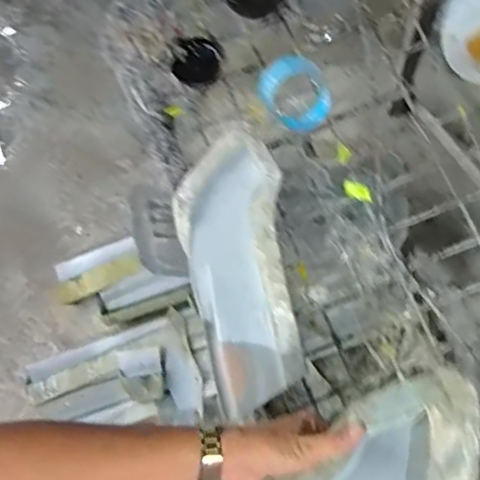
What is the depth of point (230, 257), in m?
0.646
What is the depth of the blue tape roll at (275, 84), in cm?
67.6
